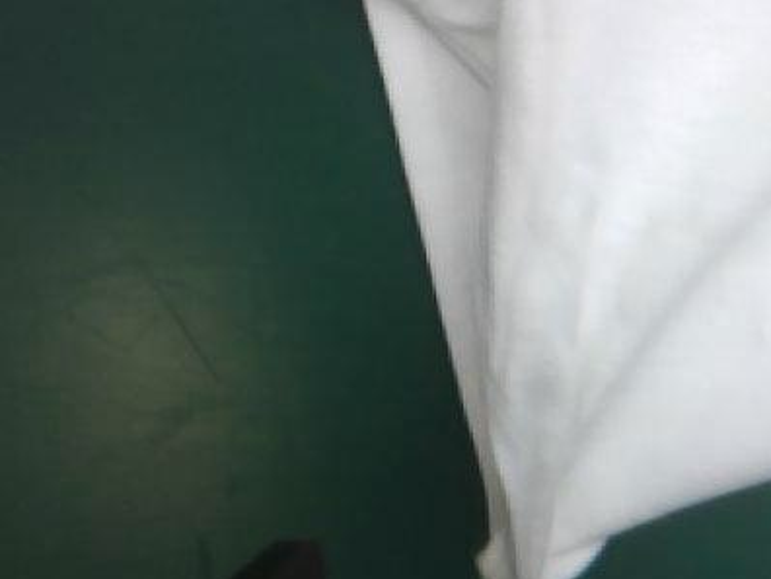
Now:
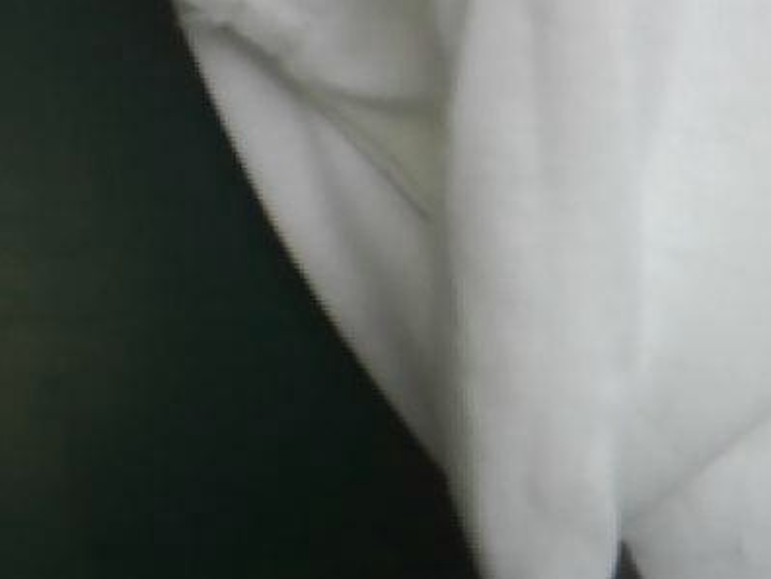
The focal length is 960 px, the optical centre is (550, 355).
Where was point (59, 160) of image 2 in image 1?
[324, 91]
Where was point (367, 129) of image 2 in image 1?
[481, 61]
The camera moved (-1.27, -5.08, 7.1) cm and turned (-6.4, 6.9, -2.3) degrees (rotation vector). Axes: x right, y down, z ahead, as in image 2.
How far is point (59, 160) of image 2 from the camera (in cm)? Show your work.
Same point in image 1: (324, 91)
Lens distortion: small
Without the rotation = (324, 91) rotated by (6.4, -6.9, 2.3) degrees = (200, -53)
Parallax in y = -53 - 160 = -213 px
Pixels from centre = -53 - 355 = -408 px
Depth = (focal length · move down - pixels from centre · move ahead) / parallax = (960 · (-5.08) - (-408) · 7.1) / (-213) = (-4876.8 - (-2896.8)) / (-213) = -1980 / (-213) = 9.3 cm
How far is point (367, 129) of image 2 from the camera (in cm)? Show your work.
Same point in image 1: (481, 61)
Lens distortion: small
Without the rotation = (481, 61) rotated by (6.4, -6.9, 2.3) degrees = (373, -72)
Parallax in y = -72 - 129 = -201 px
Pixels from centre = -72 - 355 = -427 px
Depth = (focal length · move down - pixels from centre · move ahead) / parallax = (960 · (-5.08) - (-427) · 7.1) / (-201) = (-4876.8 - (-3031.7)) / (-201) = -1845.1 / (-201) = 9.2 cm
